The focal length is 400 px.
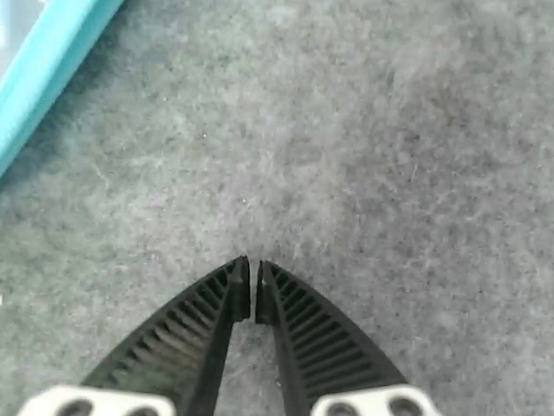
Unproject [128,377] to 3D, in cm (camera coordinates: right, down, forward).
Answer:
(-3.0, 3.4, 8.2)

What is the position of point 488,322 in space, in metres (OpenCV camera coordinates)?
(0.074, 0.040, 0.138)

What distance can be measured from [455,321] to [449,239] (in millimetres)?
28

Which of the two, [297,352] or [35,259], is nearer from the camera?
[297,352]

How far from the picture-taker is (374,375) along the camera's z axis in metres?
0.084

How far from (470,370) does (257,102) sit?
0.386 ft

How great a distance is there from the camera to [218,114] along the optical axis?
137 mm

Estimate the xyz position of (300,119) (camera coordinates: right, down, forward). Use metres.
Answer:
(0.008, -0.031, 0.139)

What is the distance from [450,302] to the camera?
0.138 m

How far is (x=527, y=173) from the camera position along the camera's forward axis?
143 mm

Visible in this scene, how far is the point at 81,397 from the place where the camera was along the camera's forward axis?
7.3cm

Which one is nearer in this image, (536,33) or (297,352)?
(297,352)

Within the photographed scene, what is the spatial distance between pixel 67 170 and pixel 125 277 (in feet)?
0.131

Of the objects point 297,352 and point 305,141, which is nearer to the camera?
point 297,352

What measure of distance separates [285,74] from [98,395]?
0.110m

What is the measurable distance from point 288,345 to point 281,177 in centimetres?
6.1

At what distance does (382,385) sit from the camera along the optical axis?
0.081m

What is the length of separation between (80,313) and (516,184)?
0.156m

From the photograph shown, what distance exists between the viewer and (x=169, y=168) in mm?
135

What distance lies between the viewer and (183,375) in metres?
0.083

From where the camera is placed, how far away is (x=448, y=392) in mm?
136
